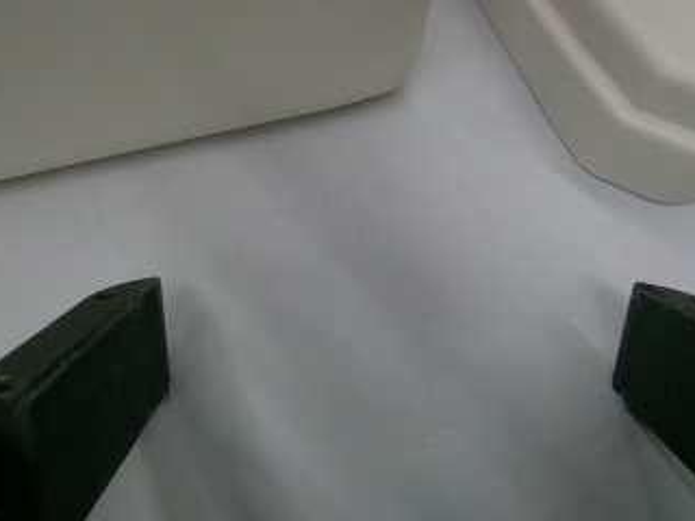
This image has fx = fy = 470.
Can you see whether the spot at pixel x=53, y=339 or the spot at pixel x=552, y=40 is farther from the camera? Answer in a sentence.
Between the spot at pixel x=53, y=339 and the spot at pixel x=552, y=40, the one lying at greater depth is the spot at pixel x=552, y=40.
The spot at pixel x=468, y=64 further away than the spot at pixel x=481, y=350? (yes/no)
Yes
Need to know the nearer one: the spot at pixel x=133, y=224 or the spot at pixel x=693, y=363. Answer in a sentence.
Between the spot at pixel x=693, y=363 and the spot at pixel x=133, y=224, the nearer to the camera turns out to be the spot at pixel x=693, y=363.
What is the true 3D distance from the spot at pixel x=693, y=363 to the spot at pixel x=53, y=339? Give it in metres. A rough figure will do. Answer in a sentence.
The segment joining the spot at pixel x=693, y=363 and the spot at pixel x=53, y=339 has a length of 0.09 metres.
what depth is the spot at pixel x=179, y=285 at
Give it in metres. A rough figure will do. Answer in a sentence.
The spot at pixel x=179, y=285 lies at roughly 0.11 metres from the camera.
